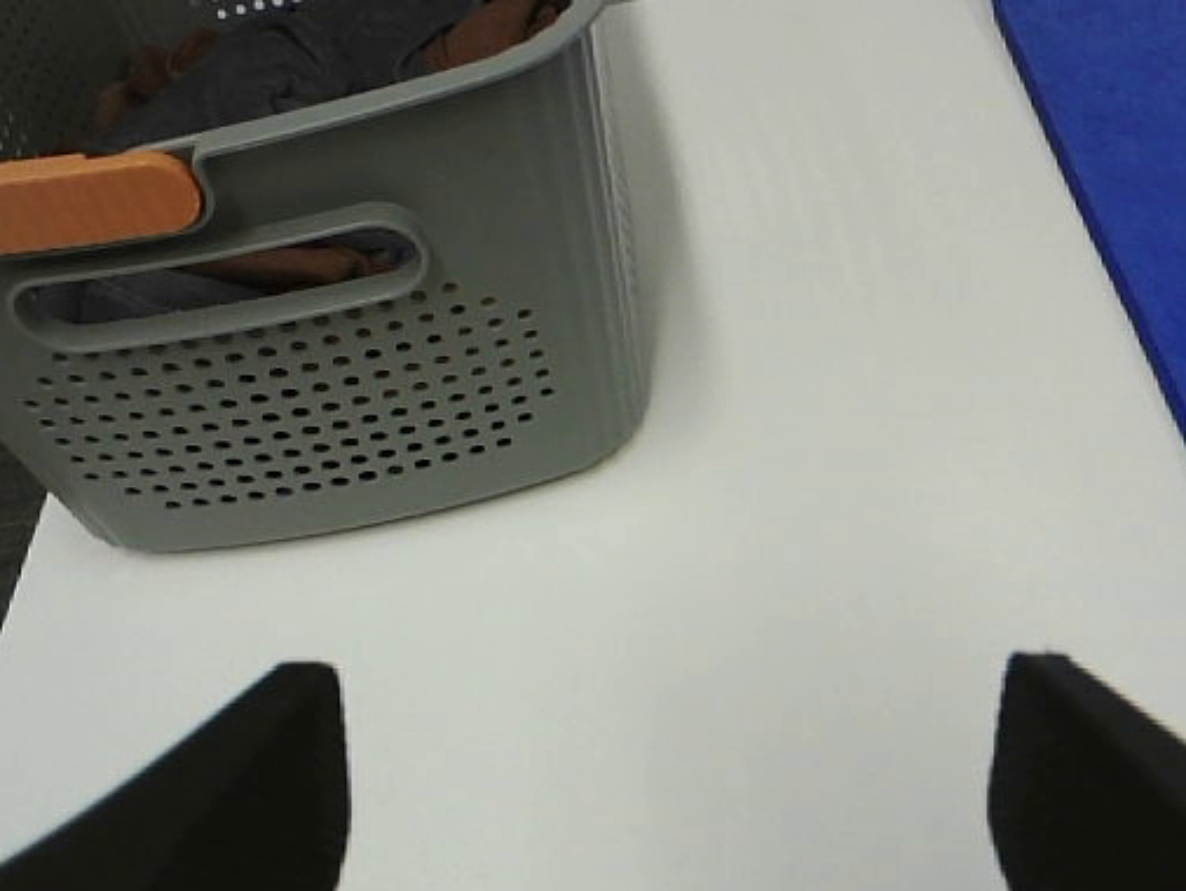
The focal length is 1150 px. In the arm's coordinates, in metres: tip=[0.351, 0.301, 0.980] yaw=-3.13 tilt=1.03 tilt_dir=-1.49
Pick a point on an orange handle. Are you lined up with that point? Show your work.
Orange handle: pixel (48, 202)
Going straight down, the gripper lands: below the picture
Gap right in the picture ≈ -0.169 m
Gap up in the picture ≈ 0.187 m
Picture right, in the arm's axes = (cos(yaw), sin(yaw)) = (cos(-3.13), sin(-3.13)) = (-1.000, -0.012)
Picture up, in the arm's axes = (-sin(yaw), cos(yaw)) = (0.012, -1.000)
Move = gap right × picture right + gap up × picture up = -0.169 × (-1.000, -0.012) + 0.187 × (0.012, -1.000) = (0.171, -0.185) m
New position = tip + move = (0.351, 0.301) + (0.171, -0.185) = (0.522, 0.116) m
Length of the move = √(0.171² + (-0.185)²) = 0.252 m
Lined up (within 0.02 m)? 0.252 ≥ 0.02, so no
